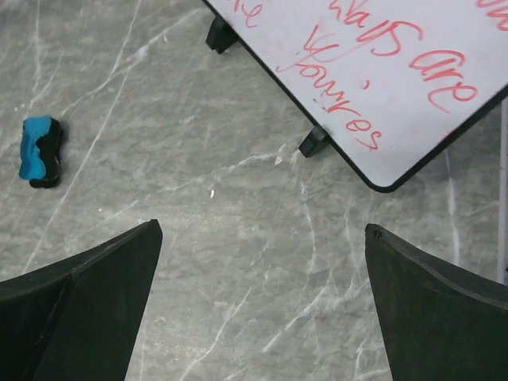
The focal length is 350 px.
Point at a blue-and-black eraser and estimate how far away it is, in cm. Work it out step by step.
Location: (41, 128)
Opposite edges: (38, 188), (43, 115)
Size in pixels = √((43 − 38)² + (188 − 115)²) = 73 px
True size ≈ 8.1 cm
Depth = focal length × true size ÷ size in pixels = 350 × 8.1 ÷ 73 = 38.8 cm
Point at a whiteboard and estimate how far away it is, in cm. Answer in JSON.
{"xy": [392, 67], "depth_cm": 24.0}
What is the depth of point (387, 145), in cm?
26.7
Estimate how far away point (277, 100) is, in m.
0.347
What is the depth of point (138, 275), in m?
0.128
